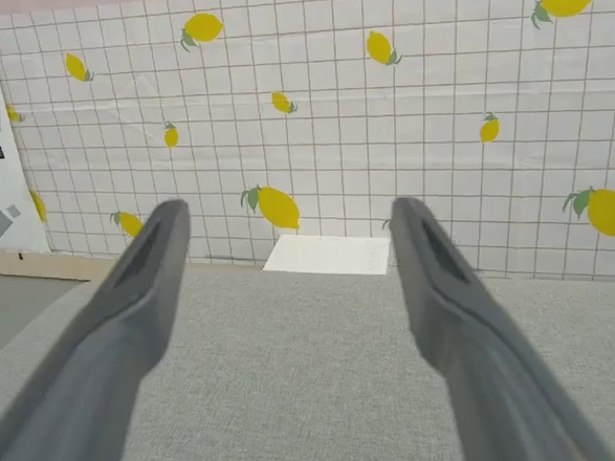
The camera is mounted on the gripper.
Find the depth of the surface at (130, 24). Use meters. 0.935 m
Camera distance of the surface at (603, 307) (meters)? 0.432 m
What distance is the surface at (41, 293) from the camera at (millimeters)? 1235 mm
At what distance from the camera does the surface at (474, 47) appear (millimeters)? 861 mm
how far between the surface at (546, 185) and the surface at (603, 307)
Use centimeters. 56.6 cm
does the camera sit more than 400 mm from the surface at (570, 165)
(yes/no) yes
